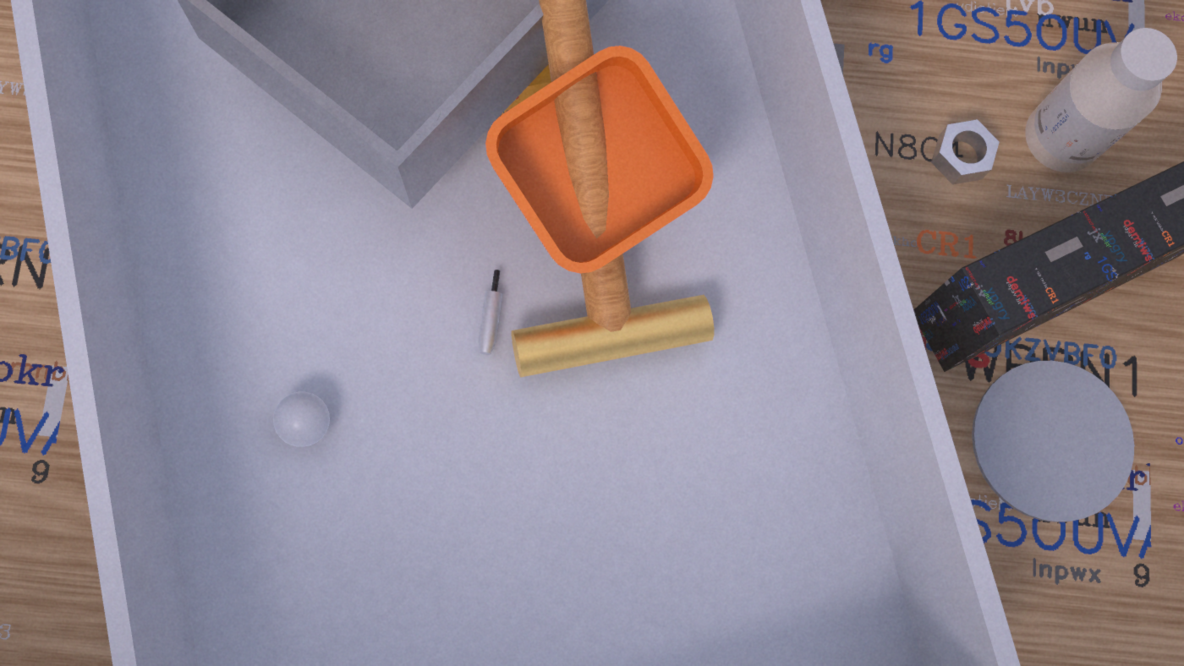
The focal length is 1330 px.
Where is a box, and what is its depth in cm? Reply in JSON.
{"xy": [1055, 269], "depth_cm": 69.1}
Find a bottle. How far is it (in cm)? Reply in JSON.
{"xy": [1100, 100], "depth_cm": 72.3}
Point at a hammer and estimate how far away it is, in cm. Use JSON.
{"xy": [589, 182], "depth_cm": 71.4}
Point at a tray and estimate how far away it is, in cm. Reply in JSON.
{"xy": [637, 155], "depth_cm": 71.9}
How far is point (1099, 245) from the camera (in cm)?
69.5
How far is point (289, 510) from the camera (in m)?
0.729
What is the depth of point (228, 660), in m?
0.709
